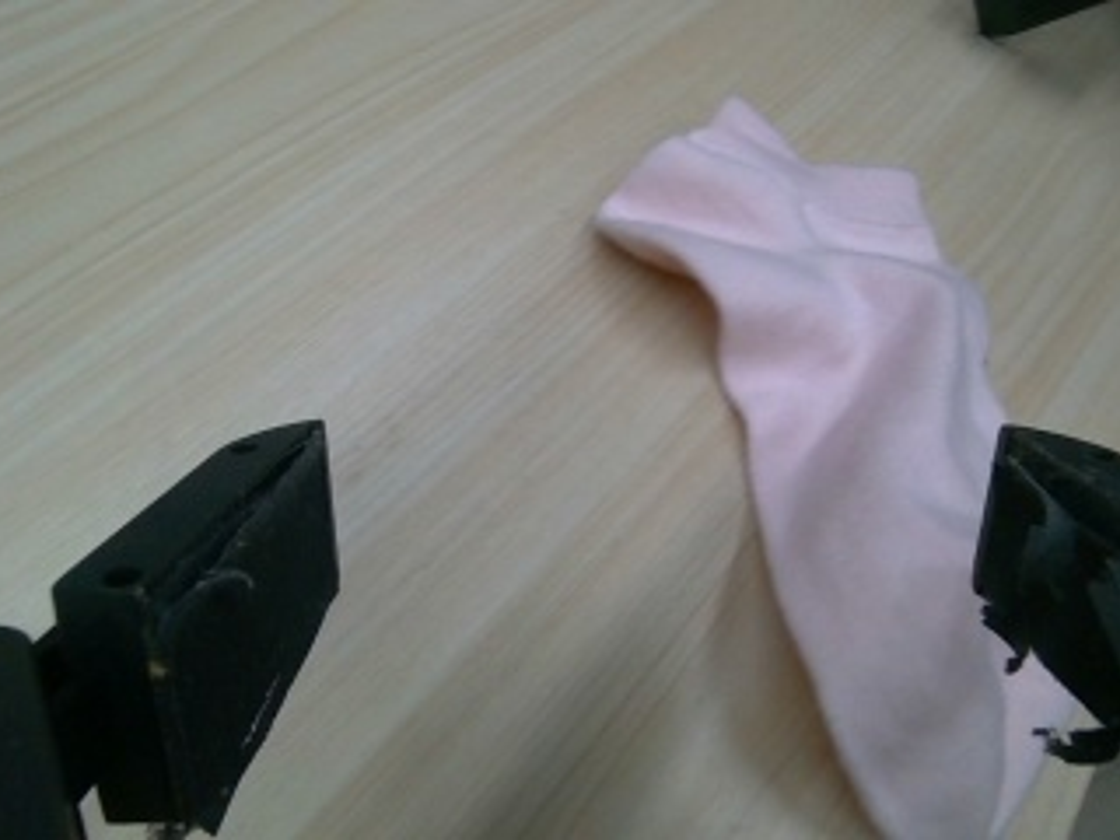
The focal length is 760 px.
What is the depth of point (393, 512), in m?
0.148
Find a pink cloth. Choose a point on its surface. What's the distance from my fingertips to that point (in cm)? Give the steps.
Where the fingertips would meet: at (653, 470), depth ≈ 11.4 cm
Pink cloth: at (852, 320), depth ≈ 17.8 cm
Ahead = object depth − fingertip depth = 17.8 − 11.4 = 6.4 cm
Right of the fingertips ≈ 5.2 cm
Down from the fingertips ≈ -3.1 cm
Straight-line distance = √(ahead² + right² + down²) = √(6.4² + 5.2² + (-3.1)²) = 8.8 cm
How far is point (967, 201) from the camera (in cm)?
22.0
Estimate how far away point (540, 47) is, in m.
0.218
